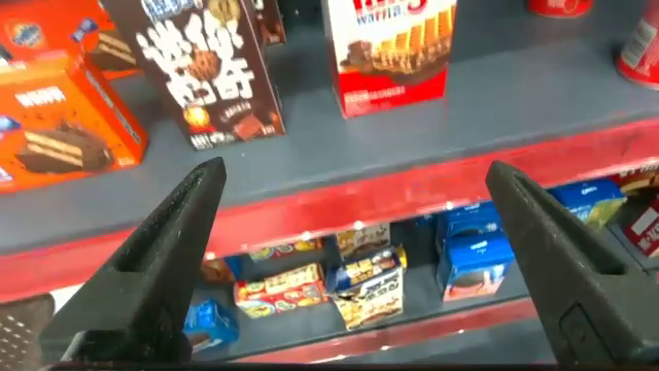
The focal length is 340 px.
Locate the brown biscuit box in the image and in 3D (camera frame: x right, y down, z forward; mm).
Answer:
(201,67), at (-94, -90, 253)

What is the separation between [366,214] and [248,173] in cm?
10.4

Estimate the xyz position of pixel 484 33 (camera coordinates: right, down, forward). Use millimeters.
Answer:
(178, -175, 383)

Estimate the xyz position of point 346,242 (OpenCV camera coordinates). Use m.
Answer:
(0.035, 0.097, 0.617)

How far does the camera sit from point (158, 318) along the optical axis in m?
0.075

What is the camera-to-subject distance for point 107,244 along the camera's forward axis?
27.4 cm

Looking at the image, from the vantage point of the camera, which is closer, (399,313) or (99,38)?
(99,38)

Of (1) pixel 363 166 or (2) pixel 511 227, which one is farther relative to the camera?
(1) pixel 363 166

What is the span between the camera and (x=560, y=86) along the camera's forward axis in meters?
0.311

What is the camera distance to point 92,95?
26.6 cm

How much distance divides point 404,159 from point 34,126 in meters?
0.296

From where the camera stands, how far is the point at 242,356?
0.578 m

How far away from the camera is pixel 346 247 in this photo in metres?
0.620

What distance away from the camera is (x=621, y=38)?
0.344 m

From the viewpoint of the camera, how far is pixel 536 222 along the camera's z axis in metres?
0.091

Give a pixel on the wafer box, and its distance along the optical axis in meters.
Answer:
(391, 52), 0.273 meters

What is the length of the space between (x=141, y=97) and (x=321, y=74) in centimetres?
20.8

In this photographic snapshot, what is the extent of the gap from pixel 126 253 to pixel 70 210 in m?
0.270

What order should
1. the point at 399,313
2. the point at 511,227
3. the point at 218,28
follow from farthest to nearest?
the point at 399,313 > the point at 218,28 > the point at 511,227
